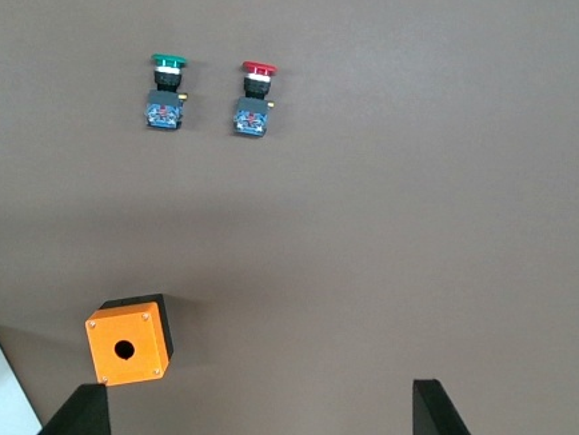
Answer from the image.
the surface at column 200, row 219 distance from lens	61 centimetres
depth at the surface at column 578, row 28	58 centimetres
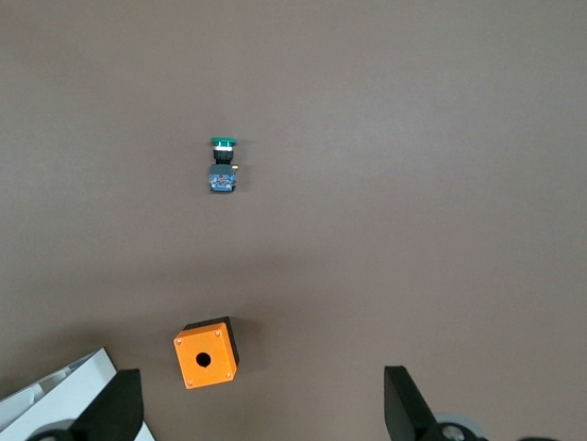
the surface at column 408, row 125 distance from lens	62 centimetres
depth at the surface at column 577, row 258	62 centimetres
